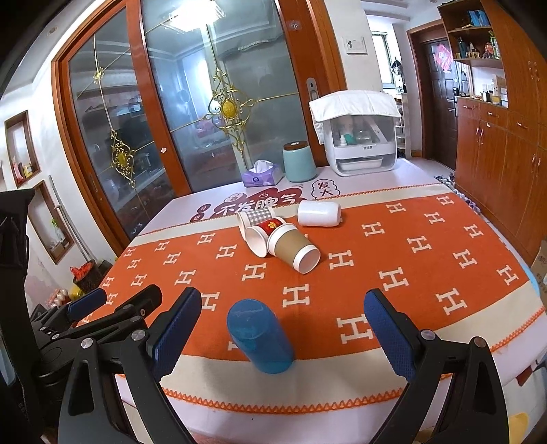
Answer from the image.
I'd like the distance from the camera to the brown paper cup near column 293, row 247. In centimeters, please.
The depth is 37.7 cm.
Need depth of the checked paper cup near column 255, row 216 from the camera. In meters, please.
Close to 0.495 m.
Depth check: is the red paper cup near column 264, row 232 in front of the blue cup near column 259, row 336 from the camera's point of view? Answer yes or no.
No.
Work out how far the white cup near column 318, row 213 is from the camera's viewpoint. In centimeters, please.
Around 47.4 cm.
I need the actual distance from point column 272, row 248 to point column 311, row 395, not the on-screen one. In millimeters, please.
Straight line: 272 mm.
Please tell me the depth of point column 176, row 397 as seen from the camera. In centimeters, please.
Depth: 22.1 cm.
